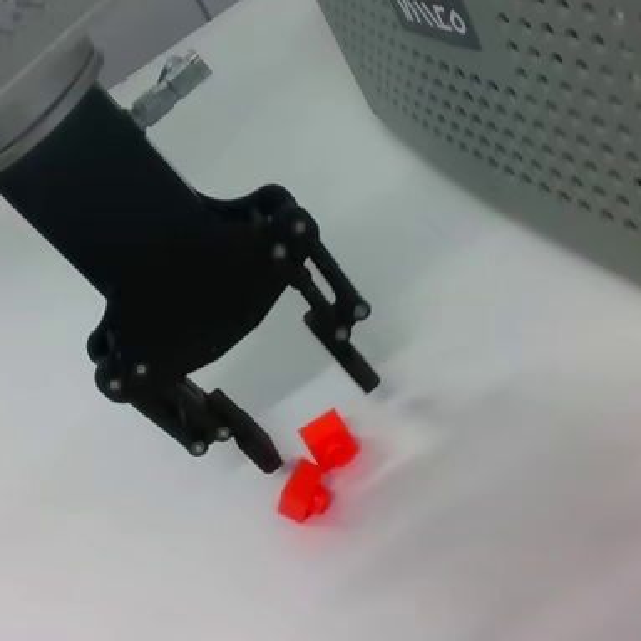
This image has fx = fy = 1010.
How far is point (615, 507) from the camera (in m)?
0.299
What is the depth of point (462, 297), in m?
0.398
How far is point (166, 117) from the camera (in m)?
0.663
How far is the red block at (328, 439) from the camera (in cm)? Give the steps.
Actual span ~ 1.8 cm
Edges: (316, 421), (345, 464)
Apparent span = sqrt((345 - 316)**2 + (464 - 421)**2) = 52 px
Distance from the camera = focal length * actual span / apparent span = 1010 * 1.8 / 52 = 35.0 cm
